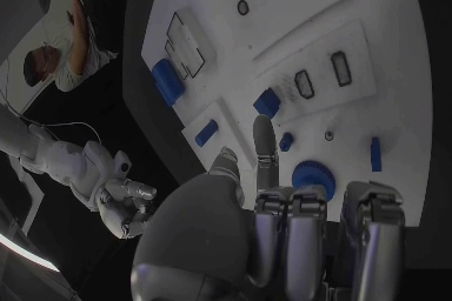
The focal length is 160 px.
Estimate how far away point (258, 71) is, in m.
0.169
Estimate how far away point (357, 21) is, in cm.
8.2
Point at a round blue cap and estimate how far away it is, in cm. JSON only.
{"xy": [312, 179], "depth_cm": 20.2}
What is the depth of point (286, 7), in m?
0.106
